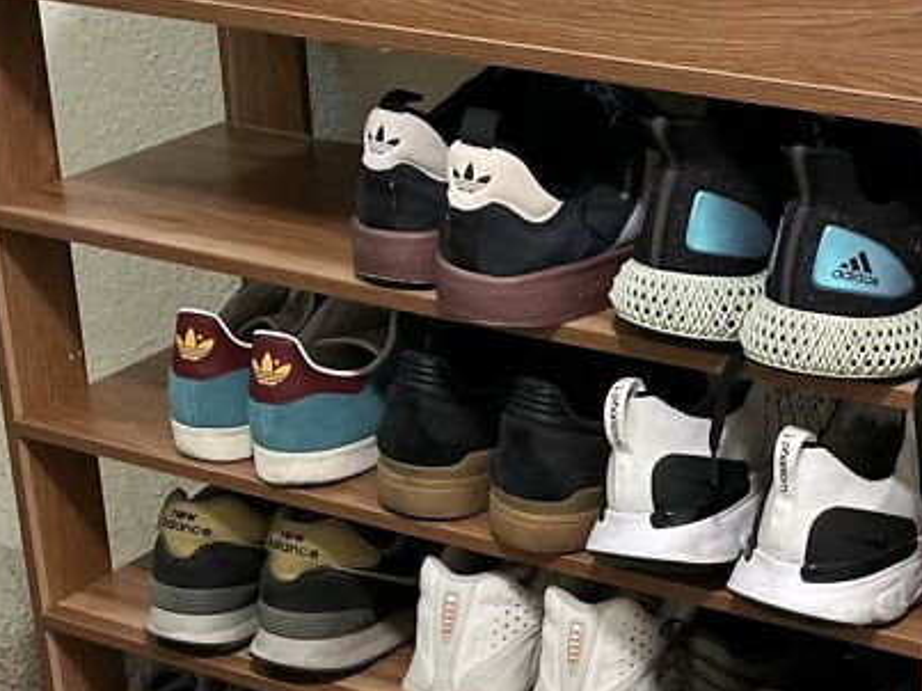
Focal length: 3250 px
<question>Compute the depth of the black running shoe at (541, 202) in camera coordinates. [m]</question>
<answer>1.965 m</answer>
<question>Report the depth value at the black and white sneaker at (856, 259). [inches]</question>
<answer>73.4 in</answer>
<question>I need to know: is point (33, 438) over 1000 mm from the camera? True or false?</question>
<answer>True</answer>
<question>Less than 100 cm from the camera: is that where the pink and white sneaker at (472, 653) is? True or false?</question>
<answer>False</answer>
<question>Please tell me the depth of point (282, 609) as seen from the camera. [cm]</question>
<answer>219.5 cm</answer>
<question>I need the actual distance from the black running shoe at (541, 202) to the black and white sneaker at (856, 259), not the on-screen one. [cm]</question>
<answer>21.3 cm</answer>
